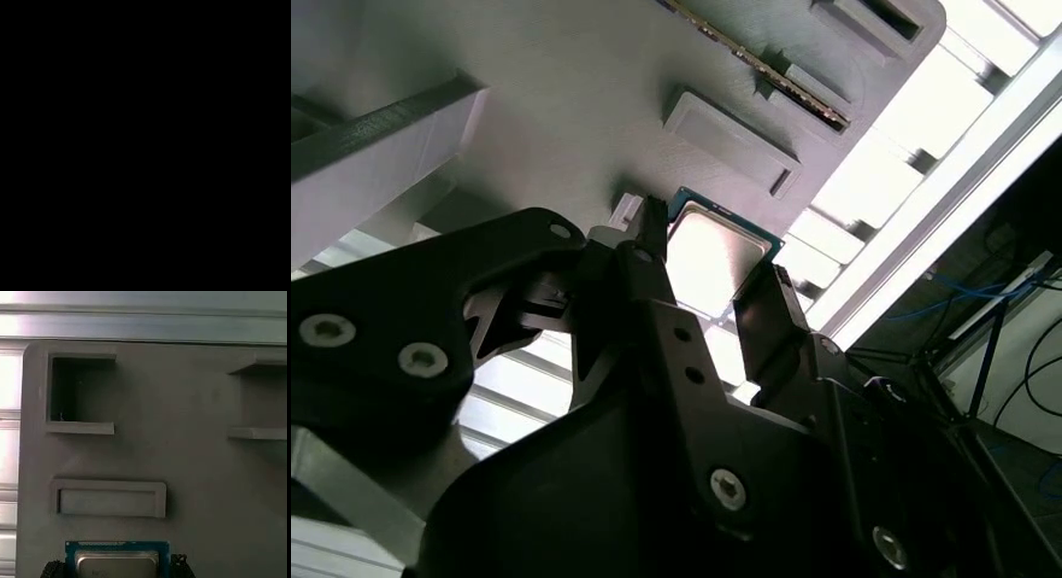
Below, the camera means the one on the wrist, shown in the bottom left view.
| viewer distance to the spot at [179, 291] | 9.3 in |
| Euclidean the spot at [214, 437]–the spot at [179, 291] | 3.2 in |
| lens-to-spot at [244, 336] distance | 9.4 in |
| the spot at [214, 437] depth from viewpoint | 9.1 in |
